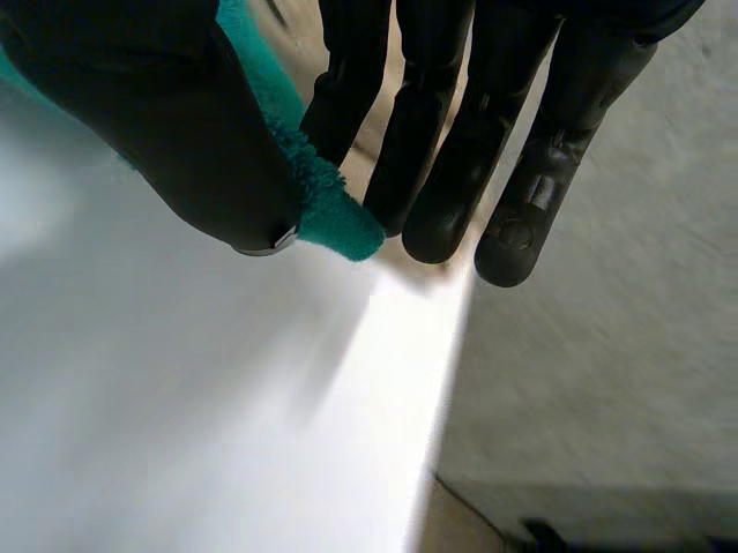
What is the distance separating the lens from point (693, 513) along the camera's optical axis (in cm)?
101.7

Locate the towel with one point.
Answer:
(329,208)

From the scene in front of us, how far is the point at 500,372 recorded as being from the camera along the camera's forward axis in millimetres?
949

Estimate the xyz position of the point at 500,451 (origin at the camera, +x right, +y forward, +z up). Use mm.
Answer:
(321, 1111, -428)

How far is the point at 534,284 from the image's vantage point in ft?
2.62

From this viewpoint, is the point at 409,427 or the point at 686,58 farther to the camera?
the point at 686,58

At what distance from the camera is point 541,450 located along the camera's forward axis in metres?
1.06

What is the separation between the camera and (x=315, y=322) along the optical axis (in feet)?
0.76

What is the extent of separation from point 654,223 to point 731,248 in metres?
0.11

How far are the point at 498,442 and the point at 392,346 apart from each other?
0.95 metres

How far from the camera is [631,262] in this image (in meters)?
0.72

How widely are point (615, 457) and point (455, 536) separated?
0.51 meters

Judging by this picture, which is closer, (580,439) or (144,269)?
(144,269)

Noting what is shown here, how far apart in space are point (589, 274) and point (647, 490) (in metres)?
0.61

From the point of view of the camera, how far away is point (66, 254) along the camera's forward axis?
6.20 inches

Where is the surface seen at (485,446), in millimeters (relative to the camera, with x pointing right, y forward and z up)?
(286, 1118, -417)

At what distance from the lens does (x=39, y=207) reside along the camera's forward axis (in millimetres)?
155

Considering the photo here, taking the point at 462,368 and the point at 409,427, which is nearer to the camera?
the point at 409,427
